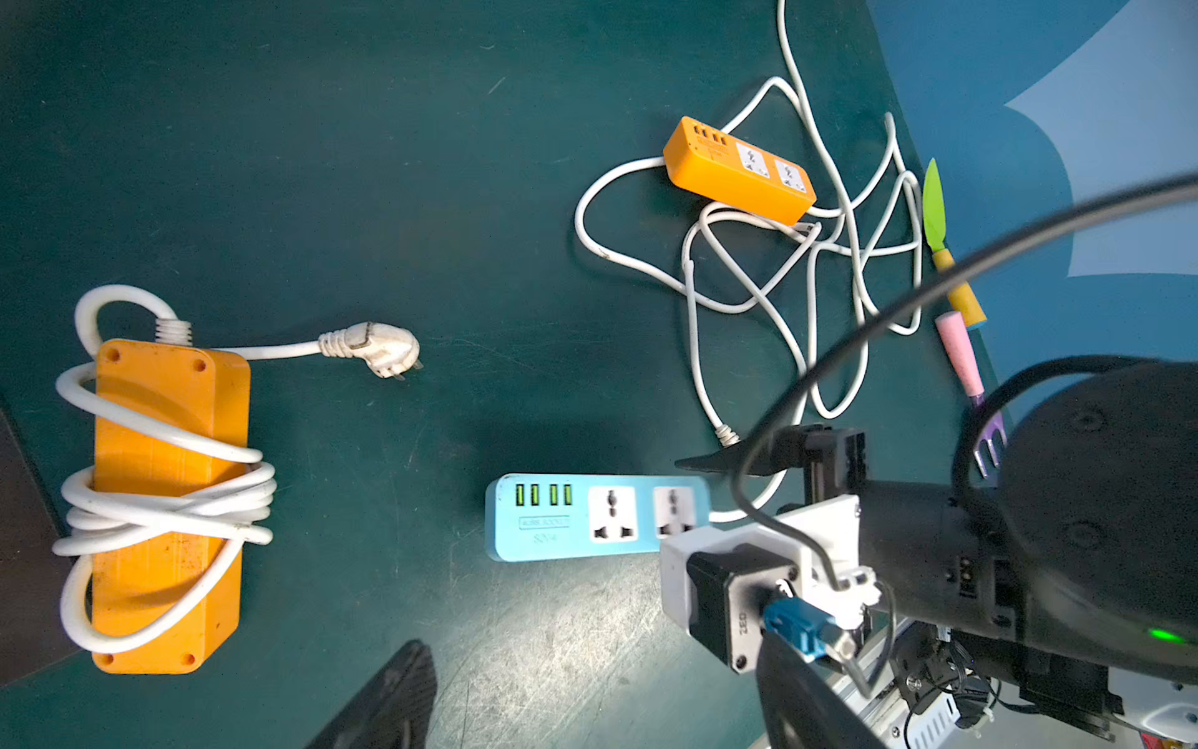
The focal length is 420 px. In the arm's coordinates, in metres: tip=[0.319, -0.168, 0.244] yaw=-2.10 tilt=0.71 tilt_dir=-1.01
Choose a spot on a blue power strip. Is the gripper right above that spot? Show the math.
Blue power strip: pixel (555, 516)
Where the gripper would land: (486, 536)
Error right in the image ≈ 0.041 m
Error up in the image ≈ 0.010 m
Image right, in the arm's axes = (cos(yaw), sin(yaw)) = (cos(-2.10), sin(-2.10)) = (-0.505, -0.863)
Image up, in the arm's axes = (-sin(yaw), cos(yaw)) = (0.863, -0.505)
Move = error right × image right + error up × image up = 0.041 × (-0.505, -0.863) + 0.010 × (0.863, -0.505) = (-0.012, -0.040) m
Target = tip + move = (0.319, -0.168) + (-0.012, -0.040) = (0.307, -0.208) m
Distance to move = √((-0.012)² + (-0.040)²) = 0.042 m
Lined up (within 0.02 m)? 0.042 ≥ 0.02, so no
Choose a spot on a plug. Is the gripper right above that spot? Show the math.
Plug: pixel (380, 344)
Where the gripper would land: (486, 536)
Error right in the image ≈ -0.066 m
Error up in the image ≈ 0.109 m
Image right, in the arm's axes = (cos(yaw), sin(yaw)) = (cos(-2.10), sin(-2.10)) = (-0.505, -0.863)
Image up, in the arm's axes = (-sin(yaw), cos(yaw)) = (0.863, -0.505)
Move = error right × image right + error up × image up = -0.066 × (-0.505, -0.863) + 0.109 × (0.863, -0.505) = (0.127, 0.002) m
Target = tip + move = (0.319, -0.168) + (0.127, 0.002) = (0.446, -0.166) m
Distance to move = √(0.127² + 0.002²) = 0.127 m
Lined up (within 0.02 m)? 0.127 ≥ 0.02, so no
